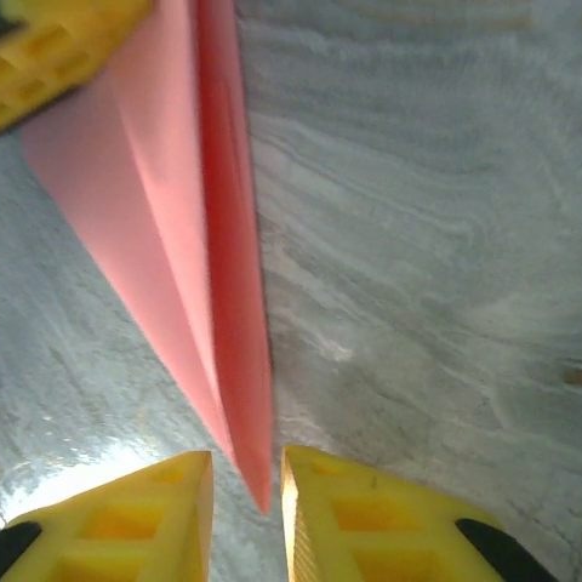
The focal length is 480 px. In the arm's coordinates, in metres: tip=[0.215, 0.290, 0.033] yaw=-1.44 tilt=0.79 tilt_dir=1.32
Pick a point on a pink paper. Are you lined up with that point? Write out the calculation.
Pink paper: at (140, 157)
Going straight down, the gripper lands at: (304, 436)
Offset right in the image ≈ -0.050 m
Offset up in the image ≈ 0.065 m
Image right, in the arm's axes = (cos(yaw), sin(yaw)) = (cos(-1.44), sin(-1.44)) = (0.130, -0.991)
Image up, in the arm's axes = (-sin(yaw), cos(yaw)) = (0.991, 0.130)
Move = offset right × image right + offset up × image up = -0.050 × (0.130, -0.991) + 0.065 × (0.991, 0.130) = (0.058, 0.058) m
Target = tip + move = (0.215, 0.290) + (0.058, 0.058) = (0.273, 0.348) m
Length of the move = √(0.058² + 0.058²) = 0.082 m
Lined up (within 0.02 m)? 0.082 ≥ 0.02, so no
